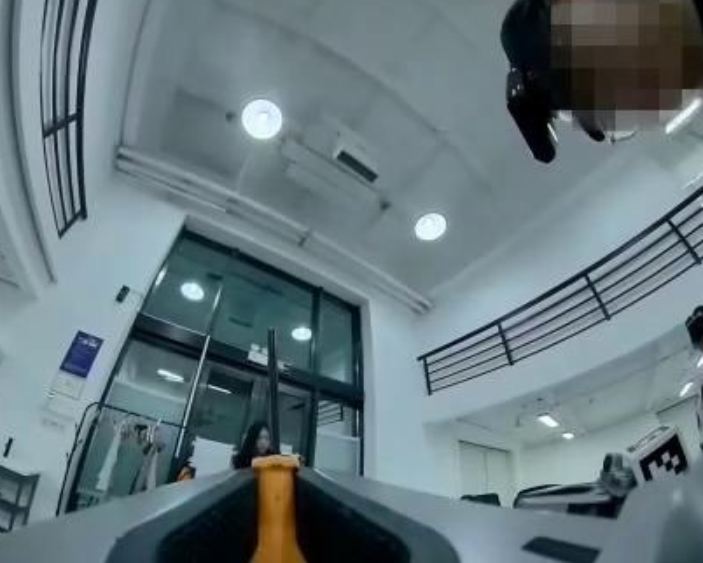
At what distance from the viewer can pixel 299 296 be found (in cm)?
440.9

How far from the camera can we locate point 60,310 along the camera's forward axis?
156.5cm

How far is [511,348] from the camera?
148.54 inches

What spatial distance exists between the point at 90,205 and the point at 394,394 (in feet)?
17.079

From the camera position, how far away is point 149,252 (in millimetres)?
2630

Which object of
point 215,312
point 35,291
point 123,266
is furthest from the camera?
point 215,312

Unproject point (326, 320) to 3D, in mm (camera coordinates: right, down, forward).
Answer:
(-420, 666, 4500)

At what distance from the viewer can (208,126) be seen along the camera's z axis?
3621 mm

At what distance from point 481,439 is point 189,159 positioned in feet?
26.003

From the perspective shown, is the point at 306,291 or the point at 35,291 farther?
the point at 306,291

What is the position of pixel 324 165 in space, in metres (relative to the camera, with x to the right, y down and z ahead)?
(-0.329, -1.686, 3.813)

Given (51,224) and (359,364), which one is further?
(359,364)

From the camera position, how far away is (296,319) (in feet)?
13.328

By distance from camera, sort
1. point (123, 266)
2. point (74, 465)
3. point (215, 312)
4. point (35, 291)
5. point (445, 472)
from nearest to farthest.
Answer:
1. point (74, 465)
2. point (35, 291)
3. point (123, 266)
4. point (215, 312)
5. point (445, 472)

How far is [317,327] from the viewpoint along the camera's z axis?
4157mm

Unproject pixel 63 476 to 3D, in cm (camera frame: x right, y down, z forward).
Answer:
(-219.5, 146.8, 87.2)

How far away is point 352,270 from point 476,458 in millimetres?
4688

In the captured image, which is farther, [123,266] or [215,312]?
[215,312]

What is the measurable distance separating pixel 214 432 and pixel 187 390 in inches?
21.97

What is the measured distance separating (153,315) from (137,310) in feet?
0.962

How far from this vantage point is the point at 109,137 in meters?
2.365

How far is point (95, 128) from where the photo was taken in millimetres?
1977

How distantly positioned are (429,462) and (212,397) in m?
3.528
